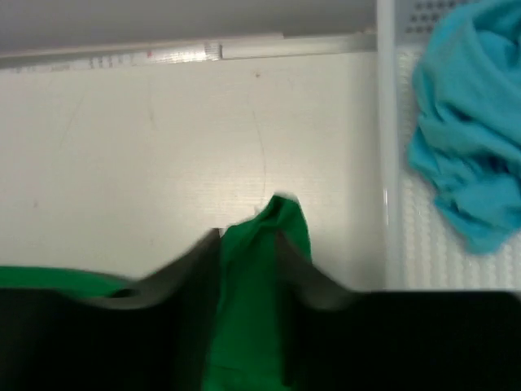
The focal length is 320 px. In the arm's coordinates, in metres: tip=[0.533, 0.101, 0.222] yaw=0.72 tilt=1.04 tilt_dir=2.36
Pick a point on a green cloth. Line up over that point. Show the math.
Green cloth: at (245, 362)
Spot straight below the gripper: (275, 242)
Gap right in the image ≈ -0.023 m
Gap up in the image ≈ -0.109 m
Image right, in the arm's axes = (cos(yaw), sin(yaw)) = (cos(0.72), sin(0.72)) = (0.752, 0.659)
Image up, in the arm's axes = (-sin(yaw), cos(yaw)) = (-0.659, 0.752)
Move = gap right × image right + gap up × image up = -0.023 × (0.752, 0.659) + (-0.109) × (-0.659, 0.752) = (0.055, -0.097) m
New position = tip + move = (0.533, 0.101) + (0.055, -0.097) = (0.588, 0.004) m
Length of the move = √(0.055² + (-0.097)²) = 0.112 m
Lined up before the move (within 0.02 m)? 0.112 ≥ 0.02, so no
